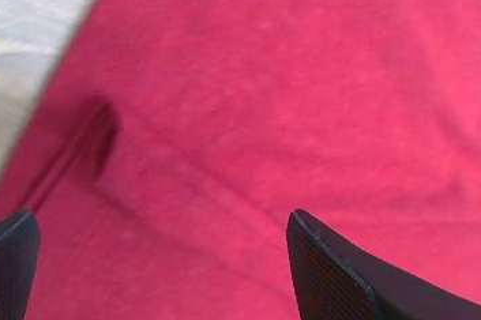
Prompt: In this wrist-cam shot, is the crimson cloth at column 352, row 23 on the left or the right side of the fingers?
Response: Right

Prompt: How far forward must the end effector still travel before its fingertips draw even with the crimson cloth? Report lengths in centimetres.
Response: 11.4 cm

